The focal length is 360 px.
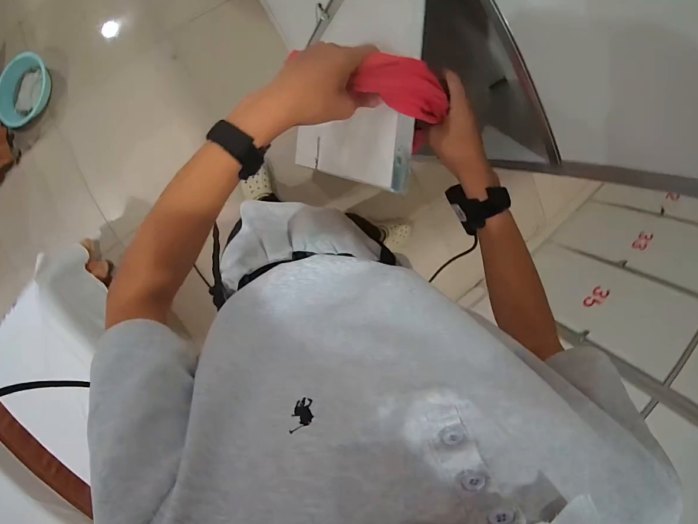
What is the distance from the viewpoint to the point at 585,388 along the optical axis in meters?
0.272

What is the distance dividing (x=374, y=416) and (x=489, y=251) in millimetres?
290

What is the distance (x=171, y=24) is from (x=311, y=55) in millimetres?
1158

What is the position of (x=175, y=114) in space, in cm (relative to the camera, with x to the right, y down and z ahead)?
(-67.5, -55.2, 119.7)

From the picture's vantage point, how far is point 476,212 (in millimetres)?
418

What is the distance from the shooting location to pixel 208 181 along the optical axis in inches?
11.54

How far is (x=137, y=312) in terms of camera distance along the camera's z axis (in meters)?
0.284

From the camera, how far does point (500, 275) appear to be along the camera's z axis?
0.409 meters

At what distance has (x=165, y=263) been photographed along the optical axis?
0.285 m

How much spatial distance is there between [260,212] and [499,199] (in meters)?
0.314

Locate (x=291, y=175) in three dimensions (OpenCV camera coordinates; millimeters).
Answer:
(-222, -332, 1361)

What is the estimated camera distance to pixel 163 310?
12.19 inches

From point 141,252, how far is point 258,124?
6.14 inches

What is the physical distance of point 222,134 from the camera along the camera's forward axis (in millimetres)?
311

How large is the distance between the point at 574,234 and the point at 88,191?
2215 millimetres

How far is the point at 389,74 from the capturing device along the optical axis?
317 mm

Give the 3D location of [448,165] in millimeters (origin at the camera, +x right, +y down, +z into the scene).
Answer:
(119, -115, 412)
